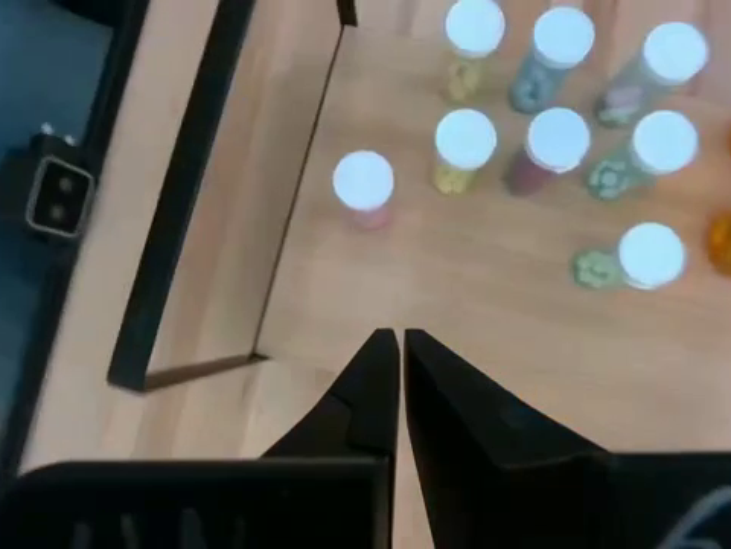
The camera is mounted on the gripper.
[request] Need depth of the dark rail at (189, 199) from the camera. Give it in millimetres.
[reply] 143
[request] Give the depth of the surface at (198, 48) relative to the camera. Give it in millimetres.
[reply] 341
